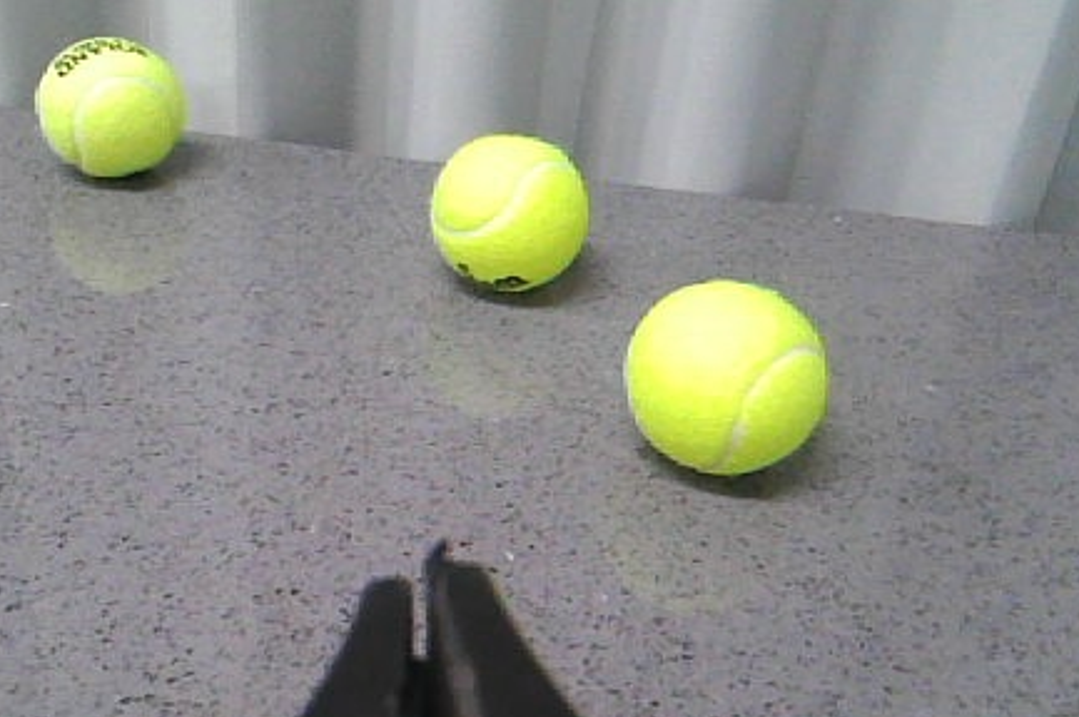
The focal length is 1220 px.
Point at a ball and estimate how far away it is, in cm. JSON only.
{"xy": [726, 367], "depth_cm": 39.6}
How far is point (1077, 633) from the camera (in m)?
0.372
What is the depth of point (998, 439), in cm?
45.8
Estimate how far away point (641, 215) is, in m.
0.611
